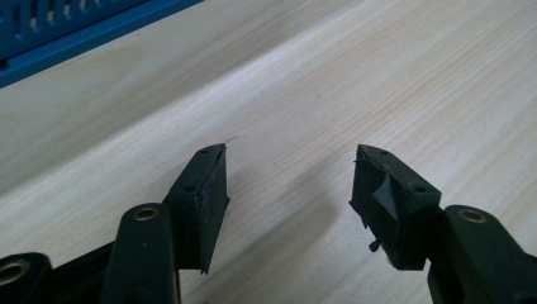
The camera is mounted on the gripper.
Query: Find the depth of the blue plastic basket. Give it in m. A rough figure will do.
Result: Looks like 0.11 m.
